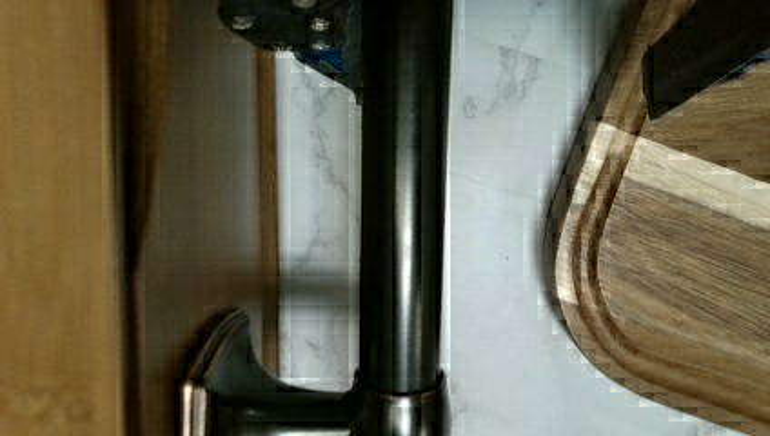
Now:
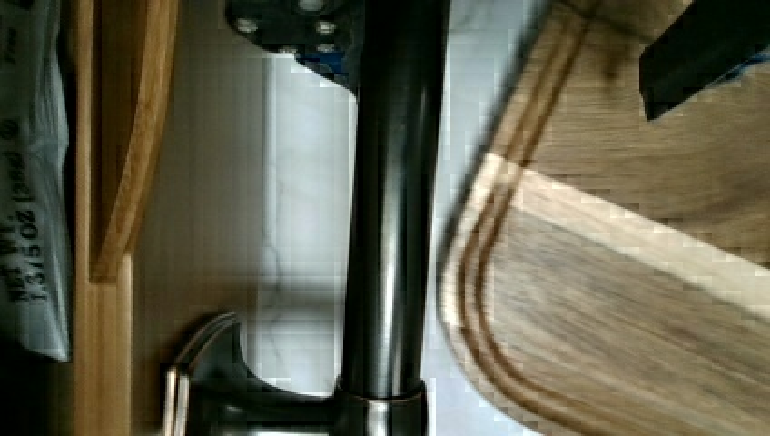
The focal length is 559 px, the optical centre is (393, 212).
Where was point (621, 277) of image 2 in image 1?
[738, 241]
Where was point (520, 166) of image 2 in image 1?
[632, 134]
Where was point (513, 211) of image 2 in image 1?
[626, 182]
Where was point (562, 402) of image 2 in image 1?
[681, 372]
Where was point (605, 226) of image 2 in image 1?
[721, 191]
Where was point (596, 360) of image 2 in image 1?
[713, 327]
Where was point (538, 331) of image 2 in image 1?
[654, 302]
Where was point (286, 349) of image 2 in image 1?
hidden
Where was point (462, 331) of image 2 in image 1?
[577, 308]
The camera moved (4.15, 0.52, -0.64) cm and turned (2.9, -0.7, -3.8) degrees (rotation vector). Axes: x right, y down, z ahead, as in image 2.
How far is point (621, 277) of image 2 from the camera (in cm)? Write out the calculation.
Match in image 1: (738, 241)
Lens distortion: small
Without the rotation = (738, 241) rotated by (-2.9, 0.7, 3.8) degrees = (746, 293)
Parallax in x = 746 - 621 = 125 px
Pixels from centre = 746 - 393 = 353 px
Depth = (focal length × move right - pixels from centre × move ahead) / parallax = (559 × 4.15 - 353 × (-0.64)) / 125 = (2319.85 - (-225.92)) / 125 = 2545.77 / 125 = 20.4 cm
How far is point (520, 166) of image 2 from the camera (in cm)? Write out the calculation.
Match in image 1: (632, 134)
Lens distortion: small
Without the rotation = (632, 134) rotated by (-2.9, 0.7, 3.8) degrees = (643, 179)
Parallax in x = 643 - 520 = 123 px
Pixels from centre = 643 - 393 = 250 px
Depth = (focal length × move right - pixels from centre × move ahead) / parallax = (559 × 4.15 - 250 × (-0.64)) / 123 = (2319.85 - (-160)) / 123 = 2479.85 / 123 = 20.2 cm
